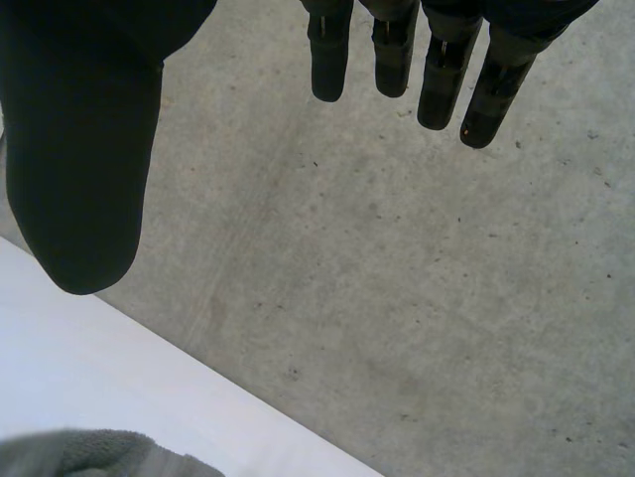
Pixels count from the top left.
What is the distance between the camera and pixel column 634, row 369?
That's 590 mm.
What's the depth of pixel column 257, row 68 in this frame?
724 mm, roughly.
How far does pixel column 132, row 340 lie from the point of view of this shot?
I'd say 693 mm.
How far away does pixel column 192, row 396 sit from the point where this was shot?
It's about 622 mm away.
